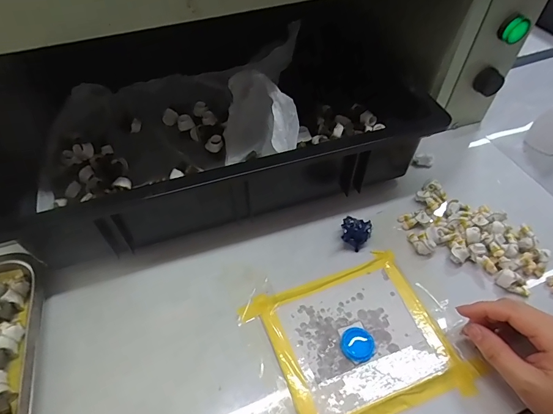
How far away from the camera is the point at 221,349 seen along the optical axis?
1.120 ft

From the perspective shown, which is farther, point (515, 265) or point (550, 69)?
point (550, 69)

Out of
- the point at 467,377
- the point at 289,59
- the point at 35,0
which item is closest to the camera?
the point at 35,0

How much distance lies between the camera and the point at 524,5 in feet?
1.290

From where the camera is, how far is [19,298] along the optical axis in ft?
1.153

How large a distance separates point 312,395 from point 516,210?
0.414 m

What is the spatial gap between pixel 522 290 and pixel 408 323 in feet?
0.398

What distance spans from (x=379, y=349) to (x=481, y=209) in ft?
0.693

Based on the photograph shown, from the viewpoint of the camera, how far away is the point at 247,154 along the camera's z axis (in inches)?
17.23

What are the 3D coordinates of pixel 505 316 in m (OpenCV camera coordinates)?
(0.183, 0.088, 0.293)

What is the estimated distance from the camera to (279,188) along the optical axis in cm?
48.5

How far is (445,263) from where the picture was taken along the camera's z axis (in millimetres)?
387

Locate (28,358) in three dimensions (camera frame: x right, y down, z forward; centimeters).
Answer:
(-21.4, 13.1, 31.1)

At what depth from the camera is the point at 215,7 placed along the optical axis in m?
0.285

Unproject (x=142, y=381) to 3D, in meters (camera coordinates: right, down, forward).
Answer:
(-0.120, 0.155, 0.323)

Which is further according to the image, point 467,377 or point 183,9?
point 467,377

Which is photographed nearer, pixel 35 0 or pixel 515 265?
pixel 35 0

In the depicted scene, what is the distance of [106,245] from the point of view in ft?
1.478

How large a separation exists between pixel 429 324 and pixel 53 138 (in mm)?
484

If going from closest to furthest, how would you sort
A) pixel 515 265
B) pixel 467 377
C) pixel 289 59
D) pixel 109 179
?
pixel 467 377, pixel 515 265, pixel 109 179, pixel 289 59

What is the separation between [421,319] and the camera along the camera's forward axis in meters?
0.347

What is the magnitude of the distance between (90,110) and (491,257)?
0.524 meters

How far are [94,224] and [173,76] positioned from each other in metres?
0.234
